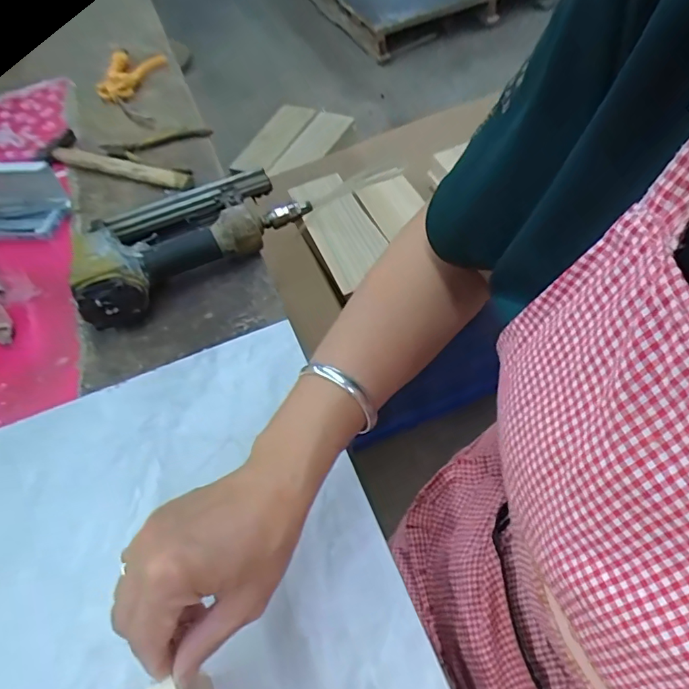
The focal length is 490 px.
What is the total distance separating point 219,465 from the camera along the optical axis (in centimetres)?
40.7

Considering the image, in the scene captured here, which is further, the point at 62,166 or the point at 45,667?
the point at 62,166

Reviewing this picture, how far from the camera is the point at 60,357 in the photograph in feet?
1.65

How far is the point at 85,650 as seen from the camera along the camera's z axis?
0.34 m

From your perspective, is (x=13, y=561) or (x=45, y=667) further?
(x=13, y=561)

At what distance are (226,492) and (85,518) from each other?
17.5 centimetres

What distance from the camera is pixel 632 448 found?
0.509 feet

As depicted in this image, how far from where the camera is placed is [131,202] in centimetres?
63.8

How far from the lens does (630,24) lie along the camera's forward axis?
176 mm

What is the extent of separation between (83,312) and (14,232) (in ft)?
0.80

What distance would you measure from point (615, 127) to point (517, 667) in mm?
329

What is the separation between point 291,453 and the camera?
29.3 centimetres

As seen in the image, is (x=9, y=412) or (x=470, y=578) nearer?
(x=470, y=578)

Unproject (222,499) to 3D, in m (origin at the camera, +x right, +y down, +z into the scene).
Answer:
(-0.070, 0.089, 0.283)

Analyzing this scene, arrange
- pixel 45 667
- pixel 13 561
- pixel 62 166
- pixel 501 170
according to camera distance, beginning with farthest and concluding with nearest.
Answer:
pixel 62 166 → pixel 13 561 → pixel 45 667 → pixel 501 170

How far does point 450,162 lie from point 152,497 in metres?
0.80

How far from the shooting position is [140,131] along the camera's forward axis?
28.43 inches

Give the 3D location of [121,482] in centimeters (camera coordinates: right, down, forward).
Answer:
(-18.3, 11.3, 40.5)

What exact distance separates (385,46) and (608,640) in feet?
7.24

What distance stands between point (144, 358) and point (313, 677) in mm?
321

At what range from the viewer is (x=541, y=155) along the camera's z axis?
0.23 m

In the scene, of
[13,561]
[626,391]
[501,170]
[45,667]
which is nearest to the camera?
[626,391]

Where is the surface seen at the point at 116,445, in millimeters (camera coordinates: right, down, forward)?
(-197, 87, 427)
